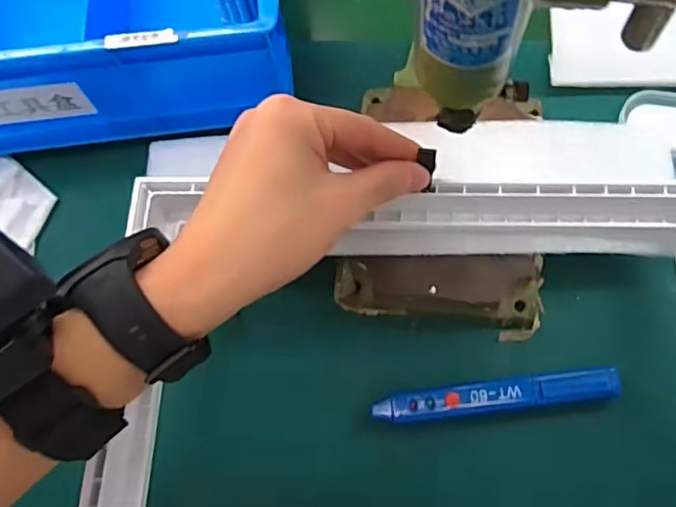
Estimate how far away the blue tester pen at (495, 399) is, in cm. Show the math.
Edges: (369, 413), (621, 383)
Real size parallel to the image plane ≈ 14.9 cm
Size in pixels = sqrt((621 - 369)^2 + (413 - 383)^2) = 254 px
Focal length ≈ 580 px
Depth = focal length * real size / size in pixels = 580 * 14.9 / 254 = 34.0 cm
